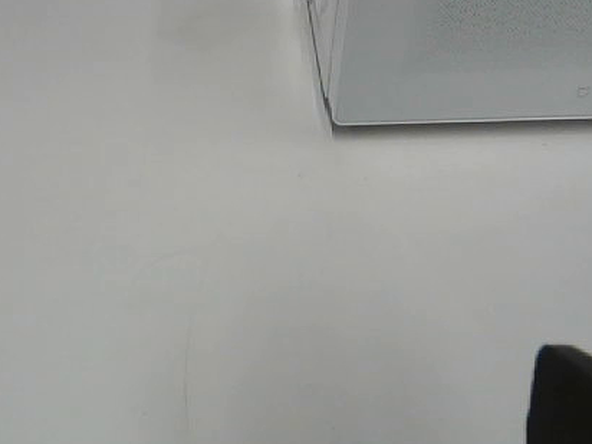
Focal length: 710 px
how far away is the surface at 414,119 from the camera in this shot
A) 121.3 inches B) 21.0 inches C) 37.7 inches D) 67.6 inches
B) 21.0 inches
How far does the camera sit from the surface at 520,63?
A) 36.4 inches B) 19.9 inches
B) 19.9 inches
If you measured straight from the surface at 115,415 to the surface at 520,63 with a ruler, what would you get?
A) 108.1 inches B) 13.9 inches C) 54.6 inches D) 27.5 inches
B) 13.9 inches
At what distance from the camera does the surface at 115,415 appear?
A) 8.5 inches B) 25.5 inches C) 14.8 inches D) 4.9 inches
C) 14.8 inches
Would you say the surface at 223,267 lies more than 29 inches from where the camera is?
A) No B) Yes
A) No
